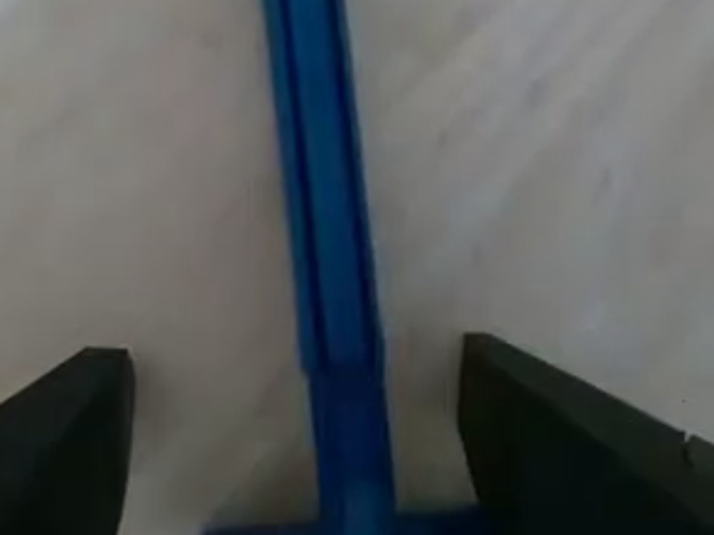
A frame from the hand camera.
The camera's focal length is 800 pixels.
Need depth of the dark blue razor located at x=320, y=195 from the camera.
The dark blue razor located at x=320, y=195 is at a depth of 10.1 cm.
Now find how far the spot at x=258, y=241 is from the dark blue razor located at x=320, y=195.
Measured point to point, the dark blue razor located at x=320, y=195 and the spot at x=258, y=241 are 1.1 cm apart.
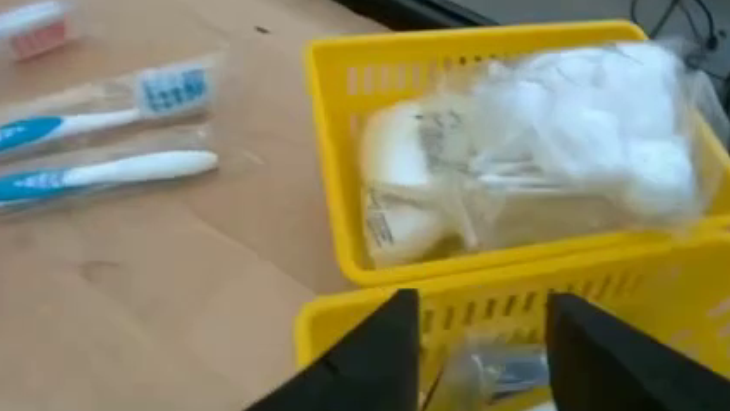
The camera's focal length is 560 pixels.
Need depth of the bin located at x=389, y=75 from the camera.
The bin located at x=389, y=75 is at a depth of 23.9 cm.
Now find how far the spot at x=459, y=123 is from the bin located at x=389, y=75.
Measured point to point, the bin located at x=389, y=75 and the spot at x=459, y=123 are 4.3 cm apart.
